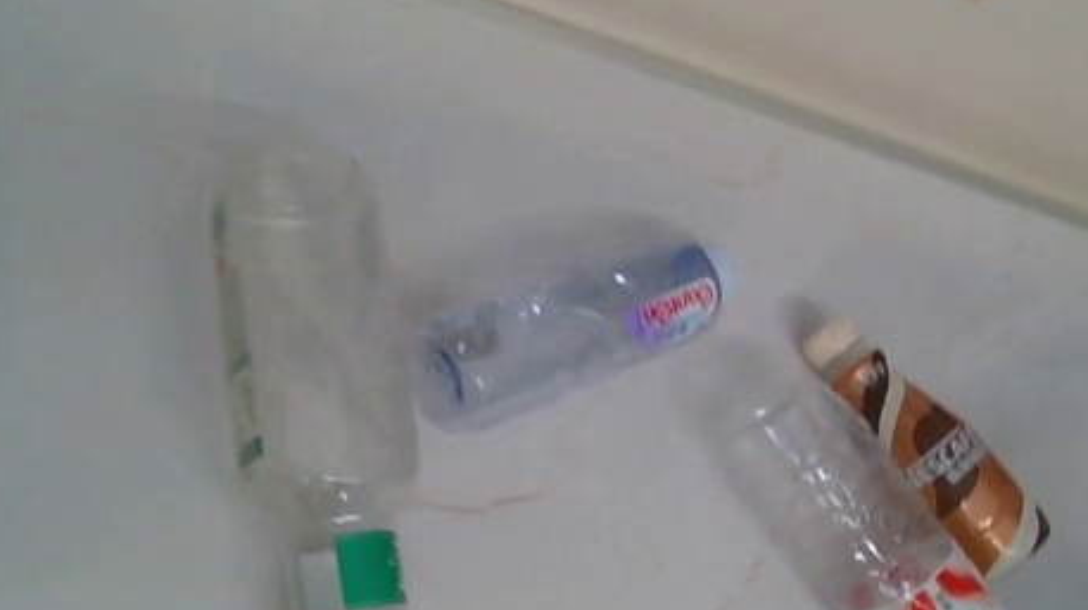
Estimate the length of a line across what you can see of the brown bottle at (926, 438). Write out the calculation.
True size ≈ 16.2 cm
Edges: (830, 322), (1025, 558)
Size in pixels = √((1025 − 830)² + (558 − 322)²) = 306 px
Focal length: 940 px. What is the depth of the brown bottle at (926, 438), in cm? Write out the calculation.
Distance = focal length × true size / size in pixels = 940 × 16.2 / 306 = 49.8 cm
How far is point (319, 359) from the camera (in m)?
0.337
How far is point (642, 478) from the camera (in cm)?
45.7
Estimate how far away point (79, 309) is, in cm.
35.8
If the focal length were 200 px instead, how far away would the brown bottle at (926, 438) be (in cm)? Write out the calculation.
Distance = focal length × true size / size in pixels = 200 × 16.2 / 306 = 10.6 cm
